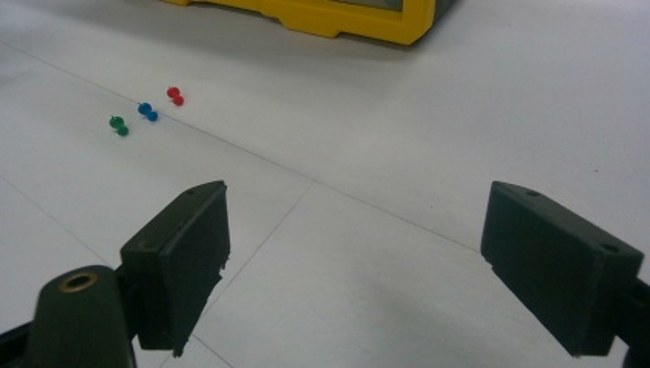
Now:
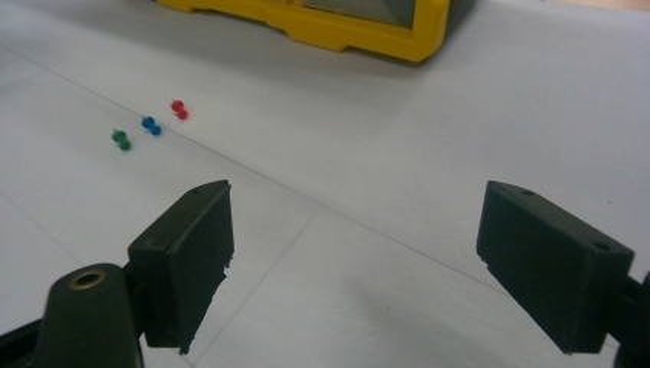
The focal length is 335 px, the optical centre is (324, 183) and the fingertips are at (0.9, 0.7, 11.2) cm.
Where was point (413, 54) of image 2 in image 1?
[404, 37]
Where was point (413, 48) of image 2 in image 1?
[403, 31]
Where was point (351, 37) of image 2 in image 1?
[343, 23]
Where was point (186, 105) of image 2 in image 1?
[182, 92]
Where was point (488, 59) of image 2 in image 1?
[479, 40]
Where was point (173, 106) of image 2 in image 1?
[170, 93]
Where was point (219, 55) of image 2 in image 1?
[215, 45]
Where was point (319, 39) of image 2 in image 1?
[312, 26]
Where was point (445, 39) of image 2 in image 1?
[435, 21]
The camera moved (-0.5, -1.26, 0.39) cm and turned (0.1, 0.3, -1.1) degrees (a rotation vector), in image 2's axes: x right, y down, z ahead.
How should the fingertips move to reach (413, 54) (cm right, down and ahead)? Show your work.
Match in image 1: (404, 37)
Lens distortion: small
Without the rotation = (404, 37) rotated by (-0.1, -0.3, 1.1) degrees = (405, 39)
Disparity in y = 39 - 54 = -15 px
Pixels from centre = 39 - 183 = -144 px
Depth = (focal length × move down - pixels from centre × move ahead) / disparity = (335 × (-1.26) - (-144) × 0.39) / (-15) = (-422.1 - (-56.16)) / (-15) = -365.94 / (-15) = 24.4 cm
Right of the camera = (x - centre x) × depth / focal length = (413 - 324) × 24.4 / 335 = 6.5 cm
Down from the camera = (y - centre y) × depth / focal length = (54 - 183) × 24.4 / 335 = -9.4 cm
Offset = (right, down, depth) - fingertips = (6.5, -9.4, 24.4) - (0.9, 0.7, 11.2) = (5.6, -10.1, 13.2) cm
Would the fingertips close on that exact spot? no
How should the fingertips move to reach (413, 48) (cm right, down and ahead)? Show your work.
Match in image 1: (403, 31)
Lens distortion: small
Without the rotation = (403, 31) rotated by (-0.1, -0.3, 1.1) degrees = (404, 33)
Disparity in y = 33 - 48 = -15 px
Pixels from centre = 33 - 183 = -150 px
Depth = (focal length × move down - pixels from centre × move ahead) / disparity = (335 × (-1.26) - (-150) × 0.39) / (-15) = (-422.1 - (-58.5)) / (-15) = -363.6 / (-15) = 24.2 cm
Right of the camera = (x - centre x) × depth / focal length = (413 - 324) × 24.2 / 335 = 6.4 cm
Down from the camera = (y - centre y) × depth / focal length = (48 - 183) × 24.2 / 335 = -9.8 cm
Offset = (right, down, depth) - fingertips = (6.4, -9.8, 24.2) - (0.9, 0.7, 11.2) = (5.5, -10.5, 13.0) cm
Would the fingertips close on that exact spot? no
